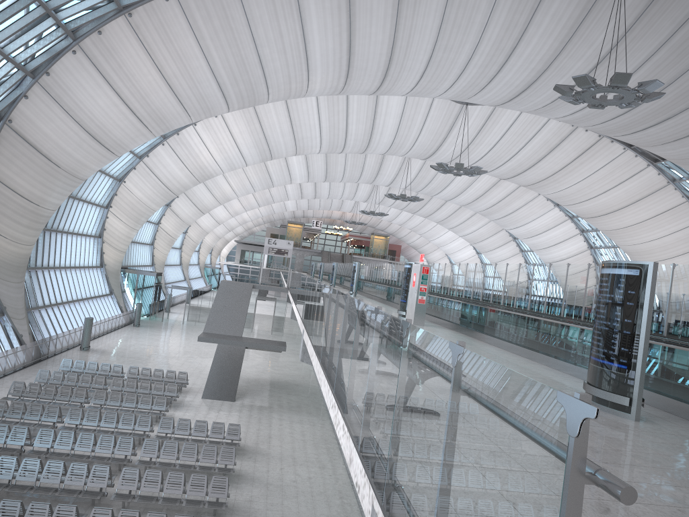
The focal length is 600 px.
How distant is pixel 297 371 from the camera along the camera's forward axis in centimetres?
3573

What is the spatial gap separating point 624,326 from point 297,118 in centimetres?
3874

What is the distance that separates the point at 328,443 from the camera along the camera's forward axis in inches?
857

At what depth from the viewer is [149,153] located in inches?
1669

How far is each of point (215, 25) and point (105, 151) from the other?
8.87 metres

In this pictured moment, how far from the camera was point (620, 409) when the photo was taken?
7.13 metres

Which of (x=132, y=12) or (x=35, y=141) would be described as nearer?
(x=132, y=12)

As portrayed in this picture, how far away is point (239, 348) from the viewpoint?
30.8 metres

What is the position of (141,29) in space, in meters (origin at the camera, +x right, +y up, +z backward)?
(-8.18, 9.21, -24.06)

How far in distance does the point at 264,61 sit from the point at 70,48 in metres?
8.09

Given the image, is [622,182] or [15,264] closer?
[15,264]

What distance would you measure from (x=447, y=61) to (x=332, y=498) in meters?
21.0

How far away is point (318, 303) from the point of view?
987 centimetres

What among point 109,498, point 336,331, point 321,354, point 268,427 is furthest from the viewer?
point 268,427

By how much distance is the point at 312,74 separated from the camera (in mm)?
29301

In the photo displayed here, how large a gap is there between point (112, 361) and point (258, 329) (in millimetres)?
23541

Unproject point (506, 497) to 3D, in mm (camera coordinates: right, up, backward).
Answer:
(480, -710, -1771)

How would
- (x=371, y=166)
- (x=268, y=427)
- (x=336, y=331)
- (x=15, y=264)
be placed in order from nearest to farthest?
(x=336, y=331)
(x=268, y=427)
(x=15, y=264)
(x=371, y=166)

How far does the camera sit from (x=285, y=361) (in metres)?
38.9

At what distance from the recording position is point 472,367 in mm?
2203

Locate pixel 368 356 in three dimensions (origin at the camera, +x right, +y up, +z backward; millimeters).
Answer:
(178, -731, -4453)

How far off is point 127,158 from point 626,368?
39.1 meters

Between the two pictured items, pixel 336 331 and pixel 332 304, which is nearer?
pixel 336 331
